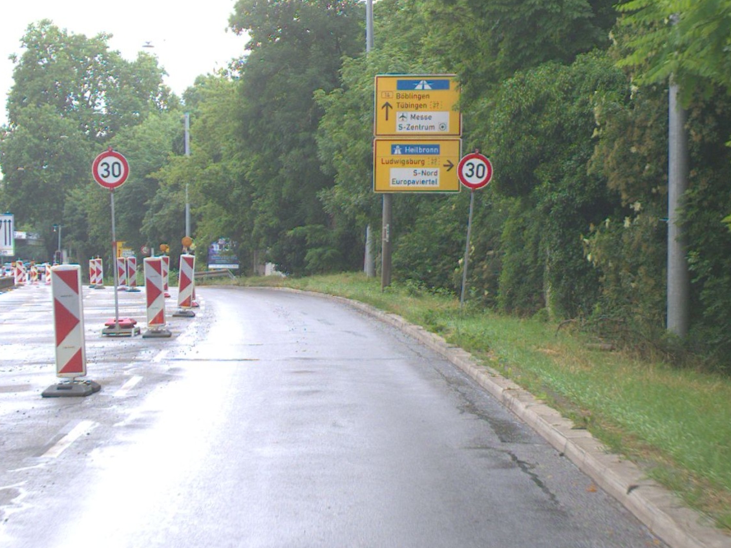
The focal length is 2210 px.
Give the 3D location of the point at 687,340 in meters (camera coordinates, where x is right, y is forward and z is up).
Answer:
(4.54, 31.24, -0.92)

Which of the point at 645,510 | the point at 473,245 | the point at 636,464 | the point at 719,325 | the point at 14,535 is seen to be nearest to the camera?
the point at 14,535

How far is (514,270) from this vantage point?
52.7 meters

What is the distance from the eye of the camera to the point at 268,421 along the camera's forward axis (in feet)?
58.4

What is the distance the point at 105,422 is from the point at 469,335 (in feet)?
41.0

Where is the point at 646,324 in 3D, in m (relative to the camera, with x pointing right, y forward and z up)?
(3.97, 31.33, -0.71)

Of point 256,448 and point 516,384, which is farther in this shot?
point 516,384

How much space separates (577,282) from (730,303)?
597 centimetres

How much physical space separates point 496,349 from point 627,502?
1351 centimetres

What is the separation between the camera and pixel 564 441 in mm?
16202

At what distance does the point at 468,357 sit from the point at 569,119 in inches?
397

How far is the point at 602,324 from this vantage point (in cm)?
3134

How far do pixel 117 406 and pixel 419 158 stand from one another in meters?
38.3

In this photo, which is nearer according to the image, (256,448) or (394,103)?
(256,448)

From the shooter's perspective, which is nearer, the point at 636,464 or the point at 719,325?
the point at 636,464

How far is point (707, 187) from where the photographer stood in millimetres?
31711

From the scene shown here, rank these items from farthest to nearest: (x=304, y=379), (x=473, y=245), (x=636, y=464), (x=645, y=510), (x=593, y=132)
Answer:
(x=473, y=245), (x=593, y=132), (x=304, y=379), (x=636, y=464), (x=645, y=510)

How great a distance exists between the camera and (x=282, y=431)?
16748 millimetres

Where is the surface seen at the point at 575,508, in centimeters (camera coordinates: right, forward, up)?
(115, 1215, -128)

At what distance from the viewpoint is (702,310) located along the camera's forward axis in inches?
1256

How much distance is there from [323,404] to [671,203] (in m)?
14.2

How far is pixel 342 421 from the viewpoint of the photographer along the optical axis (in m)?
17.7

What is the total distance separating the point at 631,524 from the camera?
1163 cm
